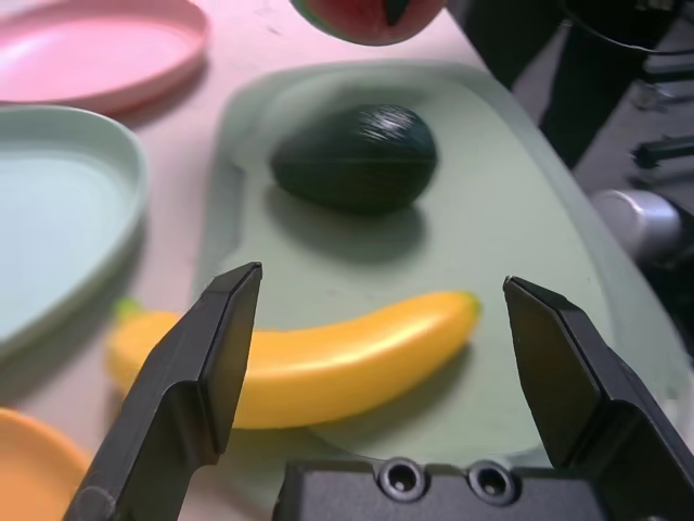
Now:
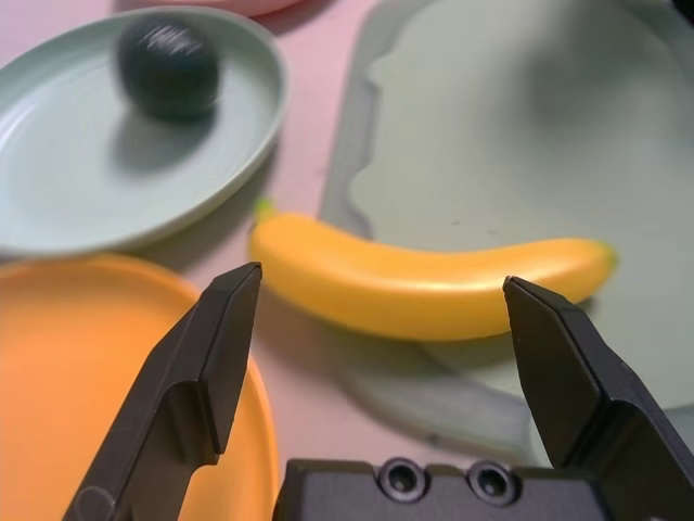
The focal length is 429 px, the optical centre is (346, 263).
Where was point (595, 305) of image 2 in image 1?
[473, 351]
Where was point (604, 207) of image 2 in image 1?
[467, 257]
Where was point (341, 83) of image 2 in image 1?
[206, 169]
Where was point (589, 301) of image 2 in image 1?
[466, 347]
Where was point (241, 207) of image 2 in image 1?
[101, 312]
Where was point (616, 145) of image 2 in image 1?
[468, 199]
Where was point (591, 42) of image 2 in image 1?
[433, 112]
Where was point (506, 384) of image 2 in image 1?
[402, 455]
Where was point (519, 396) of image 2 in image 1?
hidden
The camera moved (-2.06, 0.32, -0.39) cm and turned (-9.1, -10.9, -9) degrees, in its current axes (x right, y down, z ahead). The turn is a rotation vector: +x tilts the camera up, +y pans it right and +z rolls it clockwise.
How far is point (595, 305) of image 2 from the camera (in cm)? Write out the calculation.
Same point in image 1: (473, 351)
Lens distortion: small
With the camera's turn undone = (473, 351) rotated by (9.1, 10.9, 9) degrees = (552, 312)
Shift in x = 552 - 595 = -43 px
Pixels from centre = 552 - 346 = 206 px
Depth = (focal length × move right - pixels from centre × move ahead) / shift = (429 × (-2.06) - 206 × (-0.39)) / (-43) = (-883.74 - (-80.34)) / (-43) = -803.4 / (-43) = 18.7 cm
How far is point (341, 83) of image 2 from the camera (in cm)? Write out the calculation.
Same point in image 1: (206, 169)
Lens distortion: small
With the camera's turn undone = (206, 169) rotated by (9.1, 10.9, 9) degrees = (309, 85)
Shift in x = 309 - 341 = -32 px
Pixels from centre = 309 - 346 = -37 px
Depth = (focal length × move right - pixels from centre × move ahead) / shift = (429 × (-2.06) - (-37) × (-0.39)) / (-32) = (-883.74 - 14.43) / (-32) = -898.17 / (-32) = 28.1 cm
